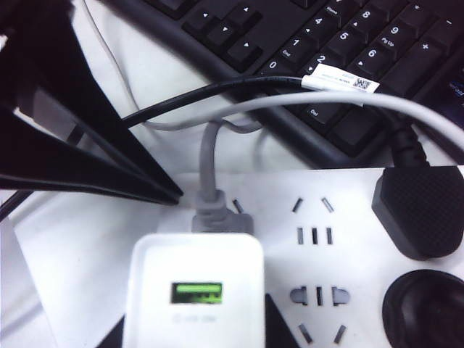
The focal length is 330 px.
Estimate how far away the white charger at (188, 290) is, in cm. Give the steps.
Actual span ≈ 3.2 cm
Opposite edges: (128, 290), (263, 290)
Apparent span = 263 − 128 = 135 px
Distance from the camera = focal length × actual span / apparent span = 330 × 3.2 / 135 = 7.8 cm
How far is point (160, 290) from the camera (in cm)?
7.8
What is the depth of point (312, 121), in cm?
18.0
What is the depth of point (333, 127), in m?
0.176
